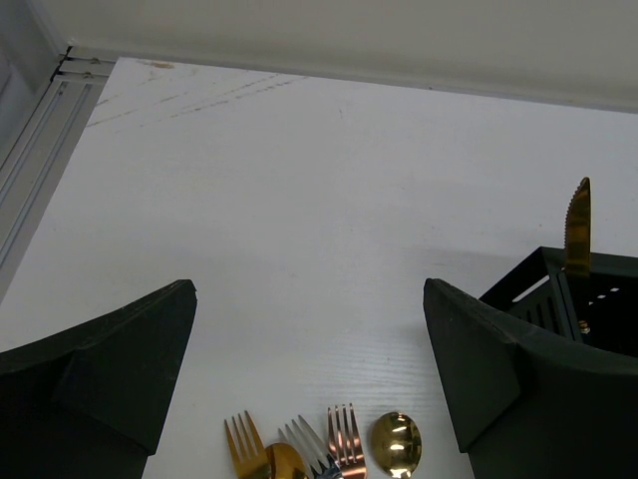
**Find the distance between the gold spoon seen at column 396, row 443 and point column 244, row 462.
(a) 243 millimetres
(b) 111 millimetres**
b

**Find the distance between point column 65, row 254 and point column 68, row 81.
(a) 272 millimetres
(b) 611 millimetres
(c) 408 millimetres**
a

**Find the distance between point column 122, row 215 and point column 216, row 111.
(a) 120 millimetres
(b) 173 millimetres
(c) 58 millimetres
(d) 84 millimetres**
b

**Find the distance between point column 356, row 26 and point column 328, row 364.
(a) 103 millimetres
(b) 417 millimetres
(c) 207 millimetres**
b

